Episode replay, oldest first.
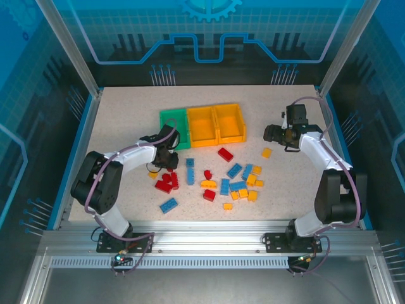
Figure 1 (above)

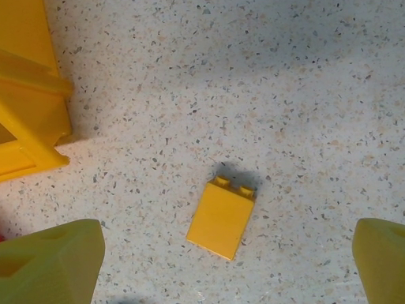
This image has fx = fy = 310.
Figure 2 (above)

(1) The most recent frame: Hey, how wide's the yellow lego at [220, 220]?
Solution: 3.1 cm
